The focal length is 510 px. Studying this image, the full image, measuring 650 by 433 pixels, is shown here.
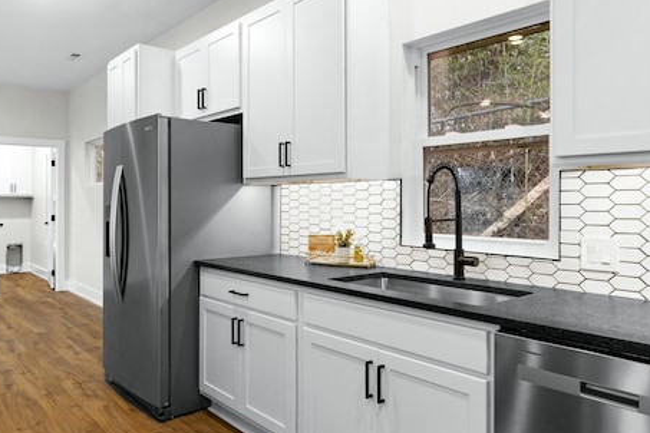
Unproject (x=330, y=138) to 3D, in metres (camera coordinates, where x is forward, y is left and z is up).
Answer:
(2.54, -0.02, 0.38)

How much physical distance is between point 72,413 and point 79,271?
13.2 ft

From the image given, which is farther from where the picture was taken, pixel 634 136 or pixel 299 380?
pixel 299 380

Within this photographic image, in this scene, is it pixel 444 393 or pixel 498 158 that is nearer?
pixel 444 393

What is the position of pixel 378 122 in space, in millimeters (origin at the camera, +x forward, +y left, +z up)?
(2533, -251, 455)

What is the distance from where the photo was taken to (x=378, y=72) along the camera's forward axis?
2.53 metres

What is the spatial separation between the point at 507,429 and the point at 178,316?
1916 millimetres

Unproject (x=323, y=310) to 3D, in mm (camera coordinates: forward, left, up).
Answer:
(2160, 10, -400)

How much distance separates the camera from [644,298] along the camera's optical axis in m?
1.89

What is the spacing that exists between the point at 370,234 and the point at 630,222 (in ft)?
3.95

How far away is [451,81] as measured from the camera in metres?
2.59

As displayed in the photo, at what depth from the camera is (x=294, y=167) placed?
2.72m

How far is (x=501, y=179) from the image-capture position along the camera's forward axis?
7.92ft

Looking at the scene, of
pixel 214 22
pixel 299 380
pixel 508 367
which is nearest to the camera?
pixel 508 367

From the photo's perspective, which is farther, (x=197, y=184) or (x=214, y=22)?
(x=214, y=22)

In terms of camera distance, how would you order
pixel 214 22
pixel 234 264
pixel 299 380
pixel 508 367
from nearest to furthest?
pixel 508 367 < pixel 299 380 < pixel 234 264 < pixel 214 22

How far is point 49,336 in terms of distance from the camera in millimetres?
4527

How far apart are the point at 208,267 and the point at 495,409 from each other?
1.77 m

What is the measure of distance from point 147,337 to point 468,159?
6.57 ft

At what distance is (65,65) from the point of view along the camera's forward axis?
5.57 metres

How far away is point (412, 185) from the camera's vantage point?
105 inches

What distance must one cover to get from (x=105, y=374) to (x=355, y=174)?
2340 mm

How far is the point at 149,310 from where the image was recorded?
284 centimetres
